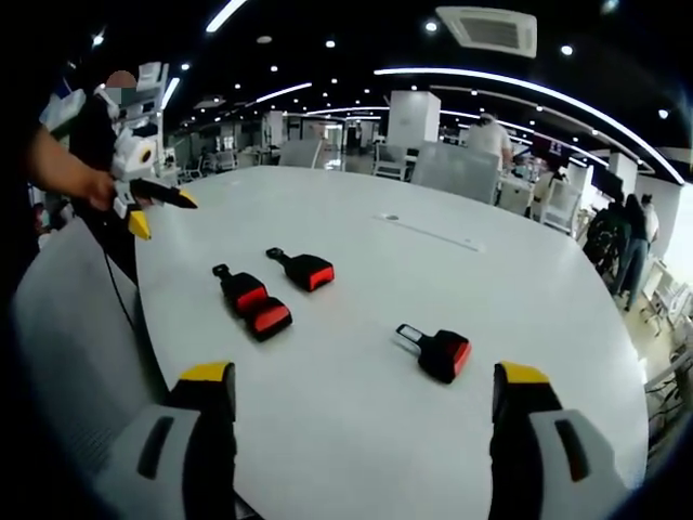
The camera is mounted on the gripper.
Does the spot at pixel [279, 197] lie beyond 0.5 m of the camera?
Yes

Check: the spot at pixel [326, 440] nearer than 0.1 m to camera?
No

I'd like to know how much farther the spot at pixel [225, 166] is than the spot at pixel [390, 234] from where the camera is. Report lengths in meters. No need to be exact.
About 3.88 m

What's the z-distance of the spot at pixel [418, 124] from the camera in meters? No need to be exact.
About 4.22 m

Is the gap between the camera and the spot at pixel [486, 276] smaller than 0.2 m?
No

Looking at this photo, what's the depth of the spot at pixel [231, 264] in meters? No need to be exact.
About 0.37 m

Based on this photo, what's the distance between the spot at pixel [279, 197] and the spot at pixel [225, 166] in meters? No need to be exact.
About 5.03 m

